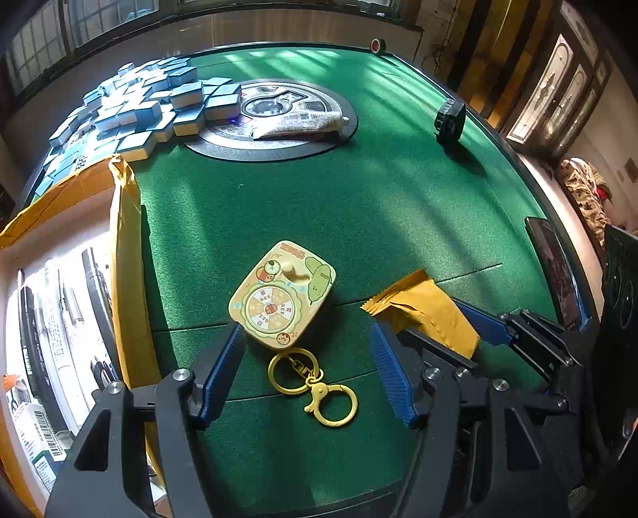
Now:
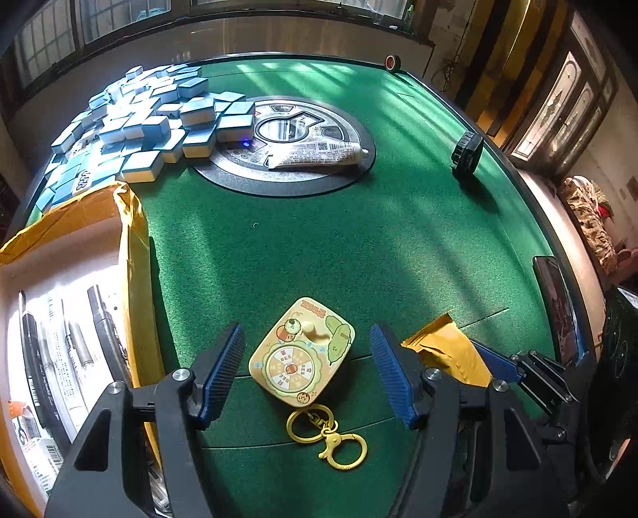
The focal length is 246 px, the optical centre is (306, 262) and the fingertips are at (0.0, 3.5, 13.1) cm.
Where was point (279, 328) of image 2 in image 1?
[259, 270]
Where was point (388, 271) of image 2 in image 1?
[370, 223]
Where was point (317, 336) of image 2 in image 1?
[296, 277]
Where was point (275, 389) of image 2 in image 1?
[254, 330]
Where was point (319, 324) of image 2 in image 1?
[299, 264]
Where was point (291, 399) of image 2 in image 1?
[271, 340]
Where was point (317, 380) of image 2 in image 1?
[297, 320]
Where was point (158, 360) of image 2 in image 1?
[144, 313]
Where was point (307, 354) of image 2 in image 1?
[287, 294]
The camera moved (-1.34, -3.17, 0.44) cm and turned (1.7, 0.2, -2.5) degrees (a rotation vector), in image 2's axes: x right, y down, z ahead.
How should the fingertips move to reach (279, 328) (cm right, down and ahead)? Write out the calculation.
Match in image 1: (259, 270)
Lens distortion: small
Without the rotation = (259, 270) rotated by (-1.7, -0.2, 2.5) degrees = (258, 275)
Shift in y = 275 - 328 = -53 px
Pixels from centre = 275 - 262 = 13 px
Depth = (focal length * move down - pixels from centre * move ahead) / shift = (246 * (-3.17) - 13 * 0.44) / (-53) = (-779.82 - 5.72) / (-53) = -785.54 / (-53) = 14.8 cm
Right of the camera = (x - centre x) * depth / focal length = (279 - 306) * 14.8 / 246 = -1.6 cm
Down from the camera = (y - centre y) * depth / focal length = (328 - 262) * 14.8 / 246 = 4.0 cm
From the fingertips = (right, down, depth) - fingertips = (-1.6, 4.0, 14.8) - (0.0, 3.5, 13.1) = (-1.6, 0.5, 1.7) cm
Is that point where the fingertips would close? no
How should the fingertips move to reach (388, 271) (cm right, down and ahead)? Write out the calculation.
Match in image 1: (370, 223)
Lens distortion: small
Without the rotation = (370, 223) rotated by (-1.7, -0.2, 2.5) degrees = (370, 233)
Shift in y = 233 - 271 = -38 px
Pixels from centre = 233 - 262 = -29 px
Depth = (focal length * move down - pixels from centre * move ahead) / shift = (246 * (-3.17) - (-29) * 0.44) / (-38) = (-779.82 - (-12.76)) / (-38) = -767.06 / (-38) = 20.2 cm
Right of the camera ≈ 7.0 cm
Down from the camera ≈ 0.8 cm
From the fingertips = (right, down, depth) - fingertips = (7.0, 0.8, 20.2) - (0.0, 3.5, 13.1) = (7.0, -2.7, 7.1) cm
Is that point where the fingertips would close? no
